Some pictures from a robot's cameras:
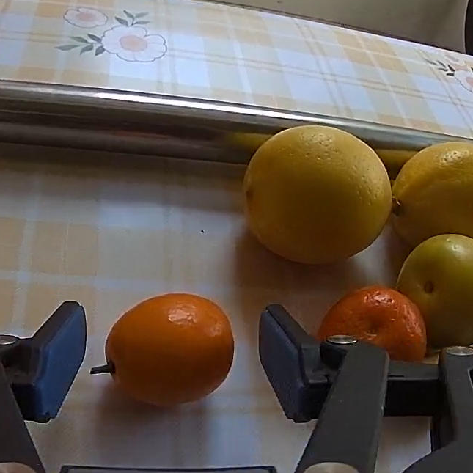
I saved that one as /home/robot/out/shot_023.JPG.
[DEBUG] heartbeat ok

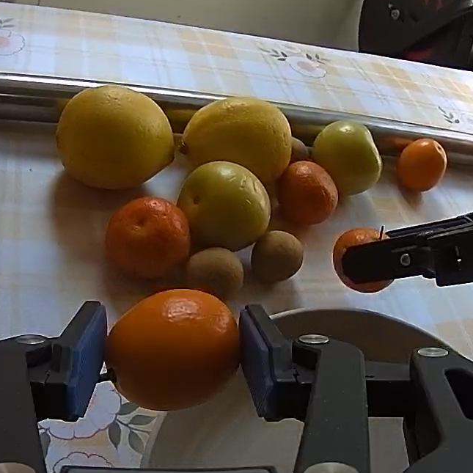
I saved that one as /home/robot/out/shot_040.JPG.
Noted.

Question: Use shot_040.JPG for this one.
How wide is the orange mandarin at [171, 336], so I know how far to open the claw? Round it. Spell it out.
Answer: three centimetres

